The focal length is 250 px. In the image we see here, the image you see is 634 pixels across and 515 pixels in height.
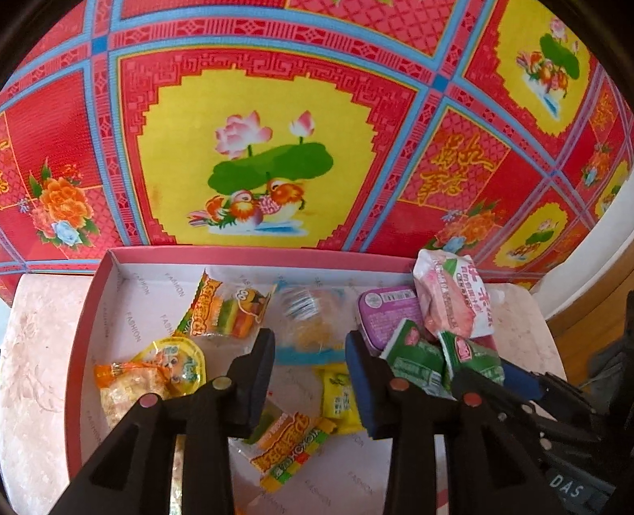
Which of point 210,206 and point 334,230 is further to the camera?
point 334,230

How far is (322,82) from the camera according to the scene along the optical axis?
8.2 cm

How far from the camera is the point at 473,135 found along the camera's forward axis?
0.352ft

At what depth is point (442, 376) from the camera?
0.393 ft

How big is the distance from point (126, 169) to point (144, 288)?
0.087 meters

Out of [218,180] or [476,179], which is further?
[476,179]

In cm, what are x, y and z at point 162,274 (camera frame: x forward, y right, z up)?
(14.5, -10.4, -1.1)

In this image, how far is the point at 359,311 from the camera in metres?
0.169

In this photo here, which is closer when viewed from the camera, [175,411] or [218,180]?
[175,411]

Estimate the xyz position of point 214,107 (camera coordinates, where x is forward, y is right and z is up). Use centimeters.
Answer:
(8.2, -4.1, 6.2)

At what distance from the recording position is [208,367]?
10.8cm

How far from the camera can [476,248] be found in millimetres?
200

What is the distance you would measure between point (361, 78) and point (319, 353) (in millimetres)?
139

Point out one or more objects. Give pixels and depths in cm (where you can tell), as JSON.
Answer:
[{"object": "purple tin", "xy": [385, 312], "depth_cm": 16.3}, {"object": "pink jelly pouch", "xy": [452, 296], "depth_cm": 15.1}, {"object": "pink-rimmed box", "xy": [253, 255], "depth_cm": 15.4}, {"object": "wooden floor strip", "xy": [594, 304]}, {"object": "yellow jelly cup", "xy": [176, 360], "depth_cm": 10.2}]

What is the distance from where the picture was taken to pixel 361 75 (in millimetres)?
81

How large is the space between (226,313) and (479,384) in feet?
0.464

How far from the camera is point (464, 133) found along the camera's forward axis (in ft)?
0.350

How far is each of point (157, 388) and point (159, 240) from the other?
0.087 meters
